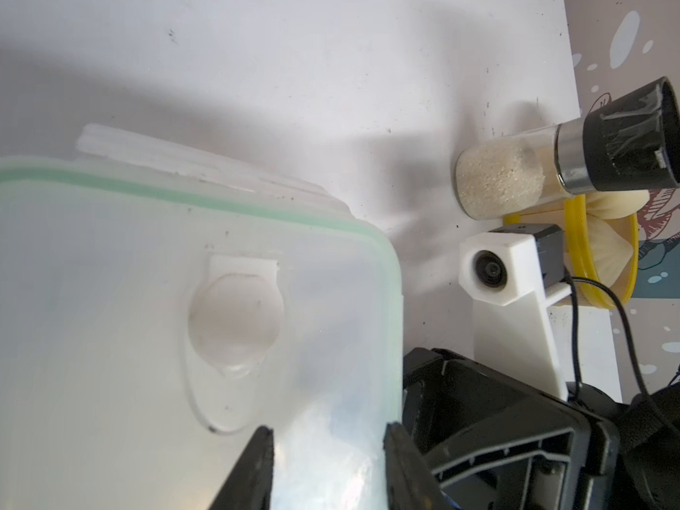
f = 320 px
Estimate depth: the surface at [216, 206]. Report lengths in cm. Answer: About 9.0 centimetres from the camera.
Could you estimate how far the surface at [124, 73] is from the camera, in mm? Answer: Somewhere near 140 millimetres.
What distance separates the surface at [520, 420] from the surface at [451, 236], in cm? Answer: Just about 16.3 centimetres.
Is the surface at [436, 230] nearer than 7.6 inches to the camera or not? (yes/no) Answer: No.
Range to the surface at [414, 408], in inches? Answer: It's roughly 7.0 inches from the lens.
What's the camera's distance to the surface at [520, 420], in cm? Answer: Looks like 14.1 centimetres.
